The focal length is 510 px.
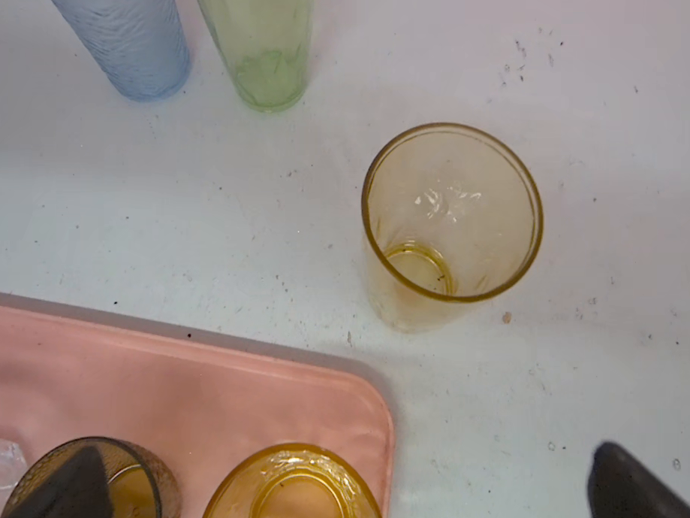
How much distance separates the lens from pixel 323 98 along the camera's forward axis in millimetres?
409

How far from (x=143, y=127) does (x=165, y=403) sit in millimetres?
199

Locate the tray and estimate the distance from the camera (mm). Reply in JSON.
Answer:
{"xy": [40, 353], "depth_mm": 343}

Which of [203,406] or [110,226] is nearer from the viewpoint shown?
[203,406]

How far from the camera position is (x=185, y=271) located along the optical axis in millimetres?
364

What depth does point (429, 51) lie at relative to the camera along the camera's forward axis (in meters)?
0.426

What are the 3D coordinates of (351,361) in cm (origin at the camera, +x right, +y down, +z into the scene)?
(0.3, 6.2, 35.0)

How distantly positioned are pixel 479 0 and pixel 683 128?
0.201 metres

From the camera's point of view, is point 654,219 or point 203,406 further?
point 654,219

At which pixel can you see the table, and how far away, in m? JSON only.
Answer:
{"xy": [663, 128], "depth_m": 0.409}

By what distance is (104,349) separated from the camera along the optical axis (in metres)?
0.345

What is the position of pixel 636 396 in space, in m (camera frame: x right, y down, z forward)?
(0.191, 0.082, 0.348)

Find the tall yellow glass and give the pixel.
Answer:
(453, 229)

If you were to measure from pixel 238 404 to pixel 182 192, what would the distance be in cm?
15.1

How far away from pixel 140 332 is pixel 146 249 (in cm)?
6.0

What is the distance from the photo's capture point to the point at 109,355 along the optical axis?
343 mm

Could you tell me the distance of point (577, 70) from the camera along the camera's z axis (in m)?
0.424

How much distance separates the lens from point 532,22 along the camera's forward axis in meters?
0.438

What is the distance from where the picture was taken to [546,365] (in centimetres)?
35.2

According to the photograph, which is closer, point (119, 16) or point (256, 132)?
point (119, 16)
